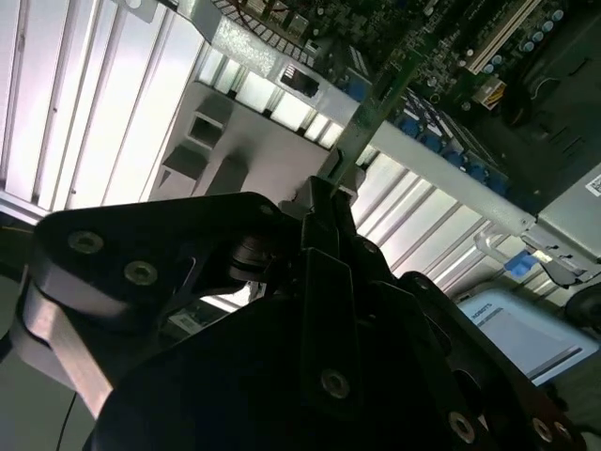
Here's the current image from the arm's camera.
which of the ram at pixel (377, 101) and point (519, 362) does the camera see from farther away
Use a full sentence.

Depth comparison of the ram at pixel (377, 101) and point (519, 362): the farther is point (519, 362).

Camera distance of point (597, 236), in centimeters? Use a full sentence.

Along the camera's viewing axis, point (597, 236) is 24.2 cm out.

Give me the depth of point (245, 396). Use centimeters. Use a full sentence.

The camera is separated from point (245, 396) by 6.1 cm.

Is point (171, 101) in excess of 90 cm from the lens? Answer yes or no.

no

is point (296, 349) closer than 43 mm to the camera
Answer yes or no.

no

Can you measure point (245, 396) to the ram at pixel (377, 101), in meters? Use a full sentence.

A straight line from point (245, 396) to the ram at pixel (377, 101) would be 0.126 m long.

